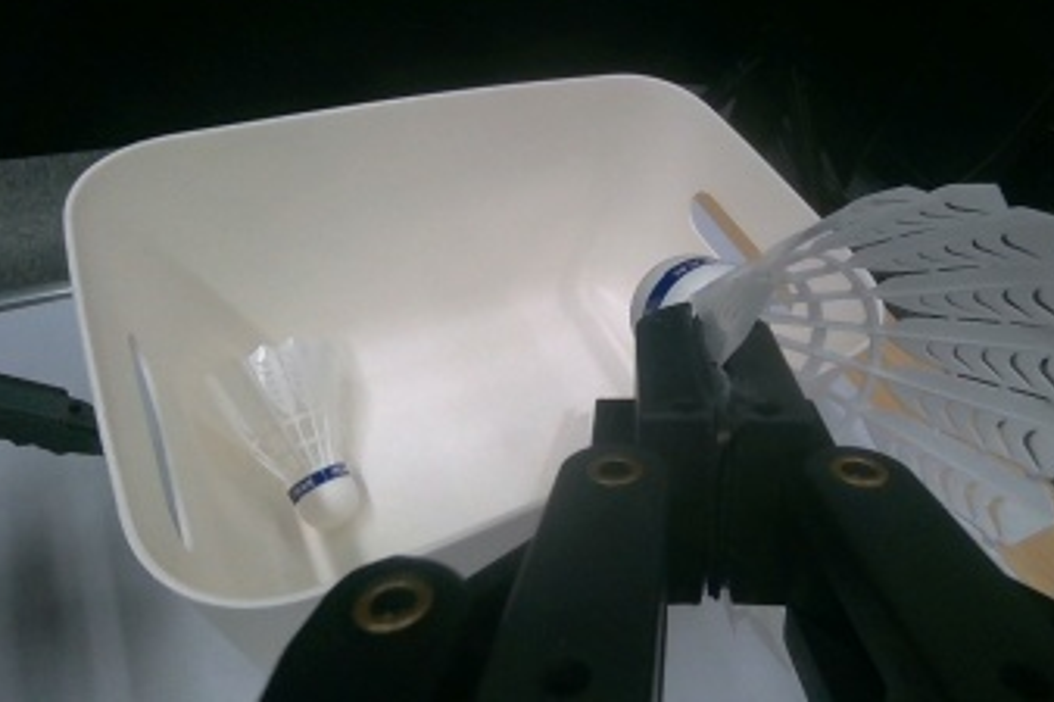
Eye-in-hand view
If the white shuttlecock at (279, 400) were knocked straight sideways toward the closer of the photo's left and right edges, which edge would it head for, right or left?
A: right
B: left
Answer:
B
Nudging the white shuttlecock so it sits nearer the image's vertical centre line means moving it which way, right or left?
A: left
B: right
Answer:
B
